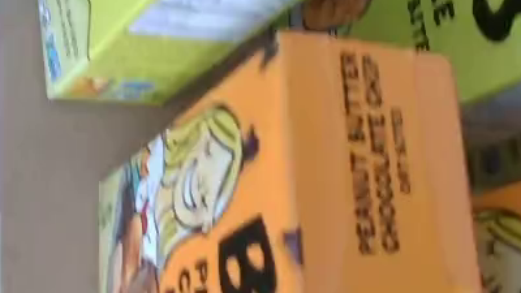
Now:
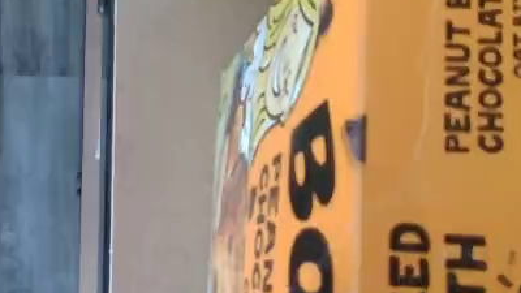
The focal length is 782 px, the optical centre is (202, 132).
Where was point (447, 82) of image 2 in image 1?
[355, 199]
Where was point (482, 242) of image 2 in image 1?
out of view
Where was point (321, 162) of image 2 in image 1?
[258, 265]
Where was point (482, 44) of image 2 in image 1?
[376, 169]
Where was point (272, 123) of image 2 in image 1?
[189, 232]
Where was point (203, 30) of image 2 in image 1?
[80, 146]
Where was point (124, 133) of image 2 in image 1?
[9, 247]
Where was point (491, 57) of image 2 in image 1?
[384, 178]
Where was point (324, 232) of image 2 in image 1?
out of view
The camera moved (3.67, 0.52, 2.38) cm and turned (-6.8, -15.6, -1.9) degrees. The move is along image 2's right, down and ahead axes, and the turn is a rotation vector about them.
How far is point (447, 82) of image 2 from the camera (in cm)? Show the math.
Same point in image 1: (355, 199)
Lens distortion: small
Corrected for the turn = (355, 199) rotated by (6.8, 15.6, 1.9) degrees = (593, 117)
Shift in x = 593 - 447 = 146 px
Pixels from centre = 593 - 202 = 391 px
Depth = (focal length * move right - pixels from centre * move ahead) / shift = (782 * 3.67 - 391 * 2.38) / 146 = (2869.94 - 930.58) / 146 = 1939.36 / 146 = 13.3 cm
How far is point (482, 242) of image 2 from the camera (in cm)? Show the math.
Same point in image 1: out of view, so can't triangulate
Depth by eye: about 12.7 cm
